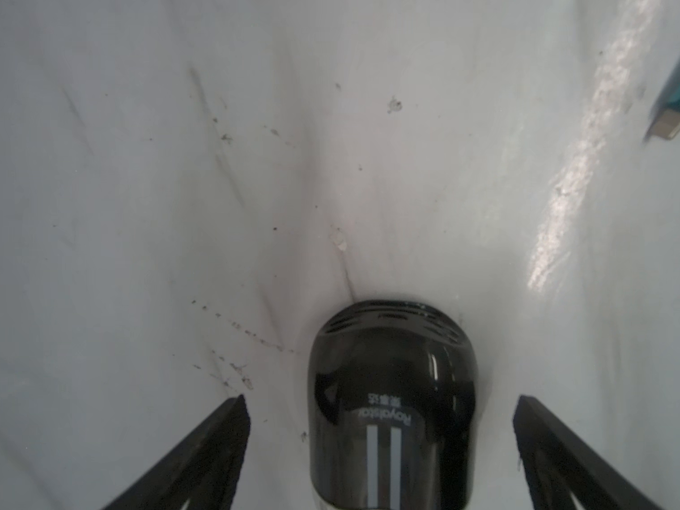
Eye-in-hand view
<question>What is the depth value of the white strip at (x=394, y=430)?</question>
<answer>0.09 m</answer>
